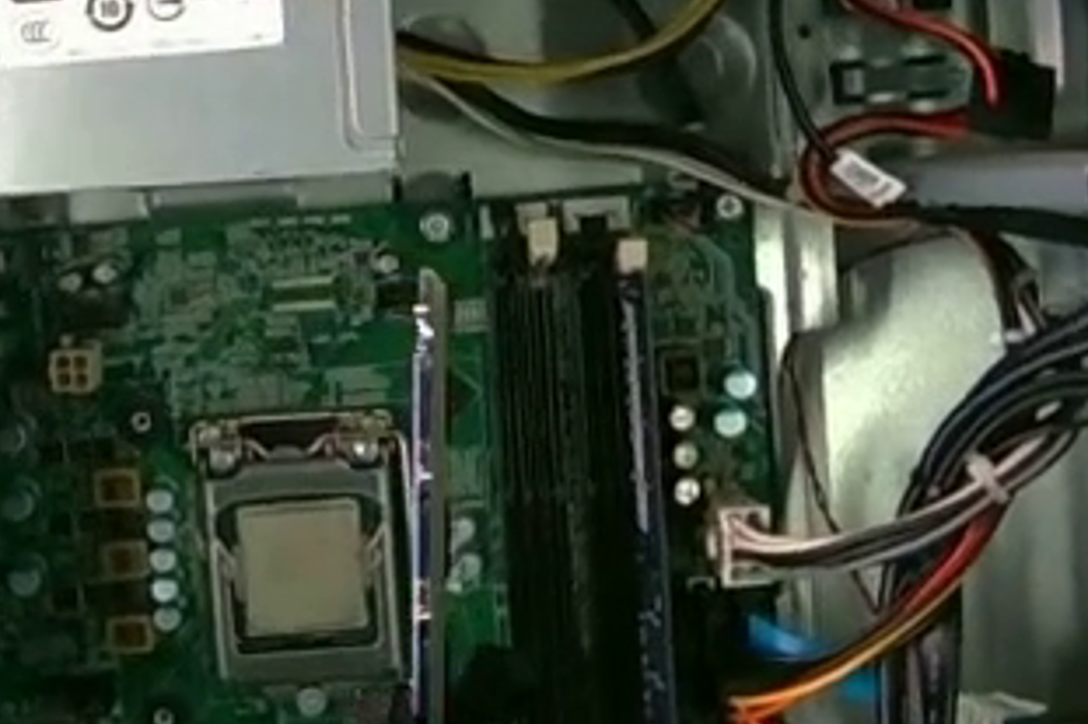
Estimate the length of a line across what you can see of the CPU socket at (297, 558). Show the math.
Real size ≈ 6.6 cm
Edge pixels: (297, 417), (297, 683)
Size in the image = 683 - 417 = 266 px
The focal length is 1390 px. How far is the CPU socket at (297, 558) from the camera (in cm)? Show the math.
Depth = focal length * real size / size in the image = 1390 * 6.6 / 266 = 34.5 cm
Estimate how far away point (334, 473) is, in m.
0.340
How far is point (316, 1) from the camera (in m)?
0.202
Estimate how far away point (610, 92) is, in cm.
35.1
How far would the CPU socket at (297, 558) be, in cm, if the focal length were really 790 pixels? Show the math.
Depth = focal length * real size / size in the image = 790 * 6.6 / 266 = 19.6 cm
